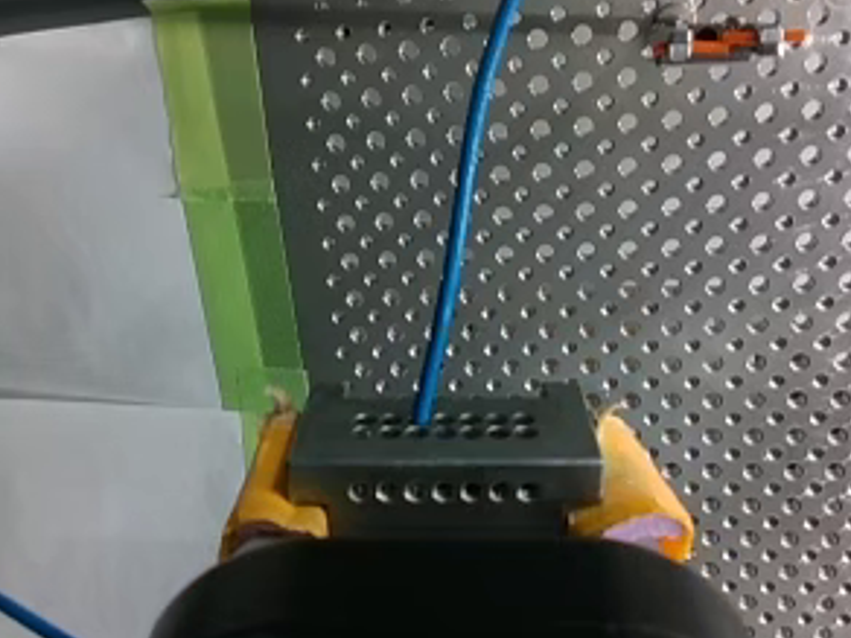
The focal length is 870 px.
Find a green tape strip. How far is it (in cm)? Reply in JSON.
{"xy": [205, 30], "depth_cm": 42.2}
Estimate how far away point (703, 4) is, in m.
0.385
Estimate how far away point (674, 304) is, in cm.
43.1
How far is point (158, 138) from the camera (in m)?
0.444
